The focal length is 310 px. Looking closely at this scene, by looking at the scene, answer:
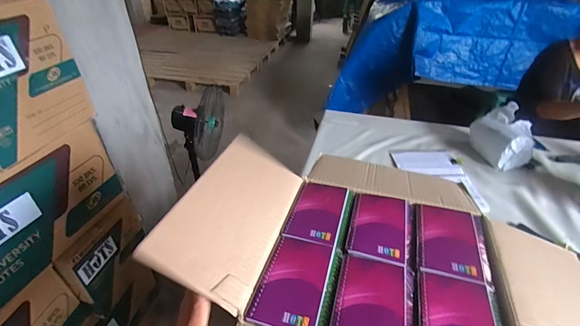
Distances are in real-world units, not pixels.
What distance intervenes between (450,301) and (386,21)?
2593mm

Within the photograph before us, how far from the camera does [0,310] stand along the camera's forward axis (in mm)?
747

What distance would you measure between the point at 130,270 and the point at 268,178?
3.064ft

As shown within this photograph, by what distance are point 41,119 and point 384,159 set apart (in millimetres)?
1046

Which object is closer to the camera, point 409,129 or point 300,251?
point 300,251

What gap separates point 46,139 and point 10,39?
0.767ft

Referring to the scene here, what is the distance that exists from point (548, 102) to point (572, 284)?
52.51 inches

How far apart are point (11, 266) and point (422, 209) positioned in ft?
3.129

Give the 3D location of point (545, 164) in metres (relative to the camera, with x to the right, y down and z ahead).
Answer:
(0.986, 0.005, 1.184)

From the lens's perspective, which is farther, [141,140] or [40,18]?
[141,140]

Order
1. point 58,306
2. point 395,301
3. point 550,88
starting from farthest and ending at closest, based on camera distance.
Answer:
1. point 550,88
2. point 58,306
3. point 395,301

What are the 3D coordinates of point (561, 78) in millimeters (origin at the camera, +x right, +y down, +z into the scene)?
(1229, -384, 1388)

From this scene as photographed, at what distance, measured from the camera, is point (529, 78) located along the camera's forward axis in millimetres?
1488

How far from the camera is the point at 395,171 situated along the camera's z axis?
635mm

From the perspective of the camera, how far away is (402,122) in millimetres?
1496

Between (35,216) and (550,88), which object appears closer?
(35,216)

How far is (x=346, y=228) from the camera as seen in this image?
47.4 centimetres

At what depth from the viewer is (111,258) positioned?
105.4cm

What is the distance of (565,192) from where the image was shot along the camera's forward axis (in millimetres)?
1048

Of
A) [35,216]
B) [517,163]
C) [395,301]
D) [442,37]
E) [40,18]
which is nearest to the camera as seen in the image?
[395,301]

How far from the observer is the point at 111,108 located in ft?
3.383

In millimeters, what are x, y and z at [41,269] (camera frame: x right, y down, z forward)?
(-678, 291, 836)

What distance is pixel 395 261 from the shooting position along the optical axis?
421 millimetres
